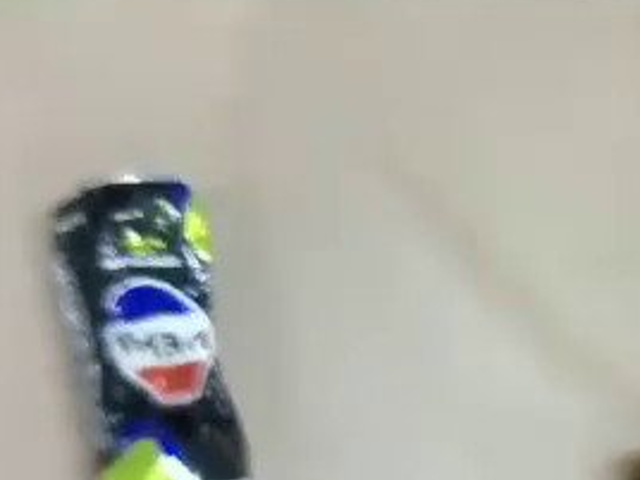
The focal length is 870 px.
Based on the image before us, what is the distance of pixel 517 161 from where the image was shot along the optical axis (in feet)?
1.409

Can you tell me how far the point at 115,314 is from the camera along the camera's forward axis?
0.317 m

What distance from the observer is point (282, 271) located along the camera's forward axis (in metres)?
0.383

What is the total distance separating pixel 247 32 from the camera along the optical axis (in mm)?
413

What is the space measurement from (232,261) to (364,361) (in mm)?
73

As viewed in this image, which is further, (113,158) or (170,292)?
(113,158)

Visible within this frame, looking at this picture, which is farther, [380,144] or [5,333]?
[380,144]

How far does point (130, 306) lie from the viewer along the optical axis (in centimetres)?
31.8

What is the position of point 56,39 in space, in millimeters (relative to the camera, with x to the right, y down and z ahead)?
(-123, -96, 388)

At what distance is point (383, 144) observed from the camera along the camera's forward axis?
0.413 metres

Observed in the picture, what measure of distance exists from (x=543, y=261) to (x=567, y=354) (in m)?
0.047

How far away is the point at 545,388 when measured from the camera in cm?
39.8

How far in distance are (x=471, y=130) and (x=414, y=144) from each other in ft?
0.108

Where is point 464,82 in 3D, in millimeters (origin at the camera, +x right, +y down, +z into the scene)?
(73, -81, 435)

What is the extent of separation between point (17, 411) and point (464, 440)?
0.647 feet

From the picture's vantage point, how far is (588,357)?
16.09 inches
